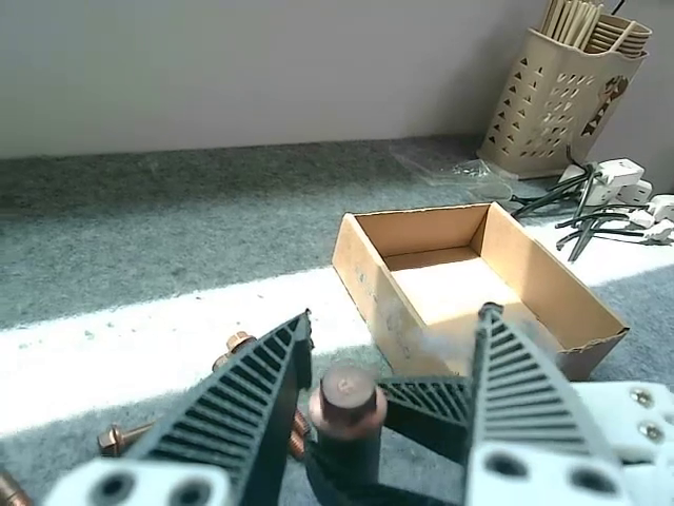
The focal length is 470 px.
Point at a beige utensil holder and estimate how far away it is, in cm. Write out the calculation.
Position in the image: (558, 90)
Opposite edges: (528, 177), (583, 52)
Size in the image = √((583 - 528)² + (177 - 52)²) = 137 px
Actual size ≈ 14.8 cm
Depth = focal length × actual size / size in the image = 470 × 14.8 / 137 = 50.8 cm
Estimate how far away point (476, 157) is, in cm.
60.6
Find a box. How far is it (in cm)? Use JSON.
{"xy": [528, 269], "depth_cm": 38.9}
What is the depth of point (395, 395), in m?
0.14
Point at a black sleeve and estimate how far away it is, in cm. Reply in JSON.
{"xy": [347, 456], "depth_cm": 12.5}
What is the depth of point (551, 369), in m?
0.09
